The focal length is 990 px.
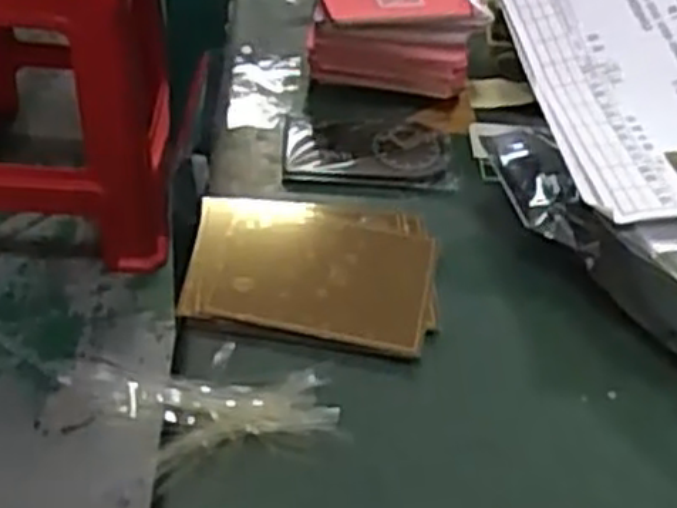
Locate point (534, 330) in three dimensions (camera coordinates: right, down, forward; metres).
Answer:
(0.088, 0.035, 0.448)

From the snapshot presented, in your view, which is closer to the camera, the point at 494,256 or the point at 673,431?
the point at 673,431

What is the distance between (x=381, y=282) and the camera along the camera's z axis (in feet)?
1.479

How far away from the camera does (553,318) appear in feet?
1.483

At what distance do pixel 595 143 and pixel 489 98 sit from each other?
123 mm

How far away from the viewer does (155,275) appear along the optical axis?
1459mm

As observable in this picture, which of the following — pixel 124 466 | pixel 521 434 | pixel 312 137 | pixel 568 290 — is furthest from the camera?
pixel 124 466

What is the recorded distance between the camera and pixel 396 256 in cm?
46.9

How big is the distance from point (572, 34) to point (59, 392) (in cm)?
92.0

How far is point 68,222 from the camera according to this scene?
1500mm

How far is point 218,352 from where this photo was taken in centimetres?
42.8

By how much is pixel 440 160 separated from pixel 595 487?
7.86 inches

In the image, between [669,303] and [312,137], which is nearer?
[669,303]

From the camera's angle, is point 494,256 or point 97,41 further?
point 97,41

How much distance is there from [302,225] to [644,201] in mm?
159

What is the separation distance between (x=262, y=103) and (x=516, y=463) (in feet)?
0.877

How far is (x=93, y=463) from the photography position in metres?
1.233

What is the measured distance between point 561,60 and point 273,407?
245 millimetres

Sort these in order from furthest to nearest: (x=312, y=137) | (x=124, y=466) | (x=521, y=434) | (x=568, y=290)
(x=124, y=466) > (x=312, y=137) > (x=568, y=290) > (x=521, y=434)

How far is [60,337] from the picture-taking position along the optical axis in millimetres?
1407

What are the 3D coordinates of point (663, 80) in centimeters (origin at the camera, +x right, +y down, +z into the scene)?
(16.3, -8.7, 50.5)

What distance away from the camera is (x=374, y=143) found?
53.2 cm

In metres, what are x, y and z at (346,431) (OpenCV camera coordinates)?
(0.003, 0.072, 0.401)
